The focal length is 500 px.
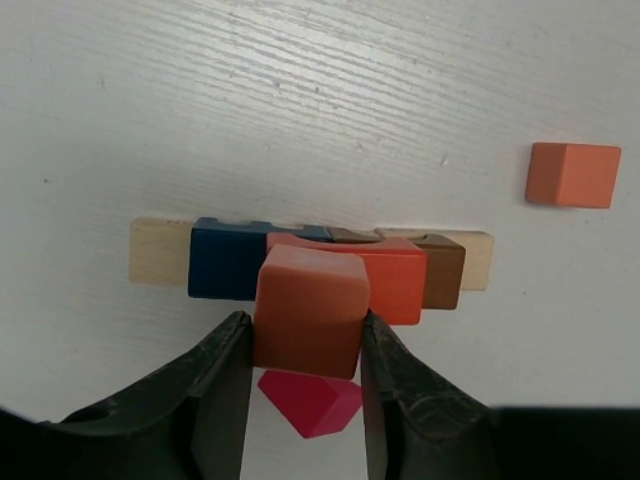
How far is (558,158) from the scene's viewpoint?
0.776 ft

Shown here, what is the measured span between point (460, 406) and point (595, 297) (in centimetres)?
24.8

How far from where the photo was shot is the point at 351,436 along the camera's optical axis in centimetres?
28.2

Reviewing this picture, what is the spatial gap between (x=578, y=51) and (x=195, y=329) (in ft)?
0.793

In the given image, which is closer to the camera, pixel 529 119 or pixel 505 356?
pixel 529 119

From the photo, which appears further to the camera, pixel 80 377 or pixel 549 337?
pixel 549 337

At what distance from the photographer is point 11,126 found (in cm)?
22.7

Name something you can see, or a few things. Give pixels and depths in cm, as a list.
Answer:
- red block (309, 403): 24.8 cm
- blue block (225, 260): 20.6 cm
- single orange cube (573, 173): 23.4 cm
- orange-brown block (312, 308): 13.7 cm
- orange block (395, 283): 18.6 cm
- pale tan base strip (159, 250): 23.3 cm

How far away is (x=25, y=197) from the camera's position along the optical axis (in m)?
0.234

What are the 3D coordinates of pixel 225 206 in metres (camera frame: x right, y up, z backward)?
(-0.047, 0.016, -0.247)

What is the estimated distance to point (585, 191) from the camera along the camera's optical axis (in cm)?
23.7

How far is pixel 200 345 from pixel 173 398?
31 millimetres

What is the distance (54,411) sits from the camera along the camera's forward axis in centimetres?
25.7

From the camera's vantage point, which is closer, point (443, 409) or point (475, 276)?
point (443, 409)

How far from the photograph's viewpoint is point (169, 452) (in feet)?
0.225

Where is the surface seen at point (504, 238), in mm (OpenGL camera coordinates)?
(100, 1, -268)

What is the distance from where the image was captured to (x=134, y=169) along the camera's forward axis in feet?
0.780

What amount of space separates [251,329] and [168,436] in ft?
0.224
